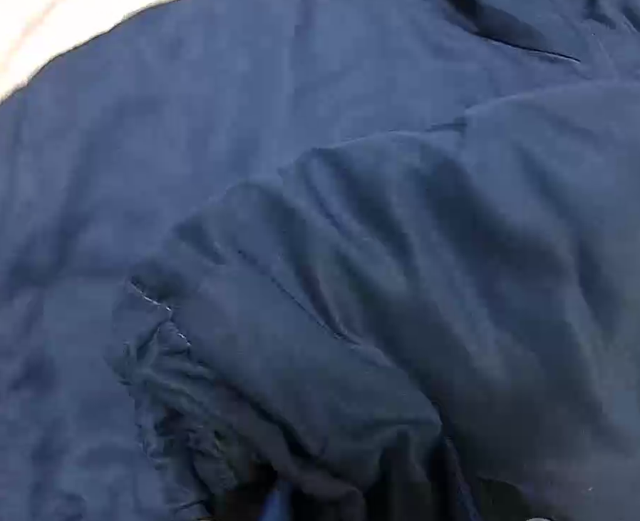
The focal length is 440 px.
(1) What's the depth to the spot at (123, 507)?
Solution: 102 mm
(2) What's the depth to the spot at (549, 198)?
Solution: 100 mm
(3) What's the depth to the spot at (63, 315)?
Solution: 127 mm
